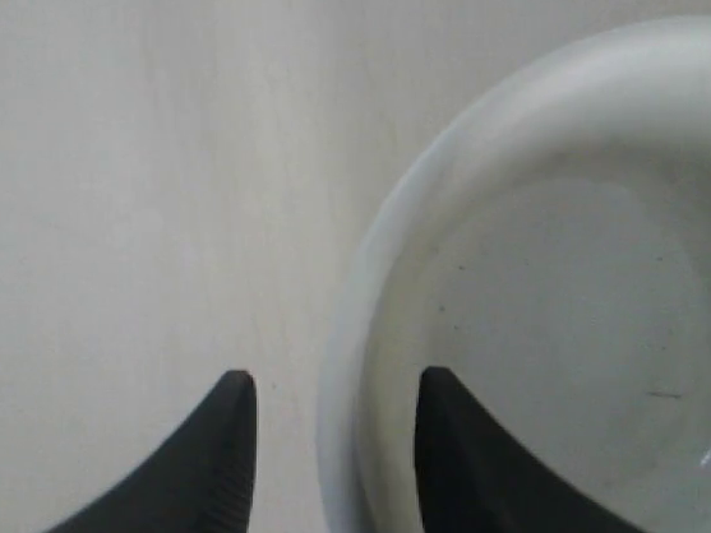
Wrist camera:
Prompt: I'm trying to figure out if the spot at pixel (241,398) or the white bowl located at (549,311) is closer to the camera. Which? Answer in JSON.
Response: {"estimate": "spot at pixel (241,398)"}

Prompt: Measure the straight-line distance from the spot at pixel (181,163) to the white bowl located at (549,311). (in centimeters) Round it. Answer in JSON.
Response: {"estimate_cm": 9}

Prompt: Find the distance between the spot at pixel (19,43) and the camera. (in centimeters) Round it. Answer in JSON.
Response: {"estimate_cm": 13}

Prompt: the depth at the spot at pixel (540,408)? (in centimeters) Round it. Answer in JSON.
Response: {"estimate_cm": 16}

